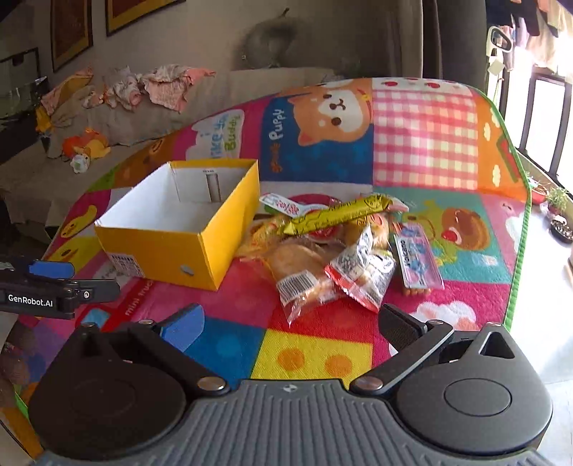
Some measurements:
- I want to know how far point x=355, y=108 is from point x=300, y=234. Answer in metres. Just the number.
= 0.268
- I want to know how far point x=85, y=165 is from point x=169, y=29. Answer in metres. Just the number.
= 0.897
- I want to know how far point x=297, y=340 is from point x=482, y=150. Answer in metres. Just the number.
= 0.445
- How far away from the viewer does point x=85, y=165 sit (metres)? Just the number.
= 1.007
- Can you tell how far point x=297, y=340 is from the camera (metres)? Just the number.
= 0.232
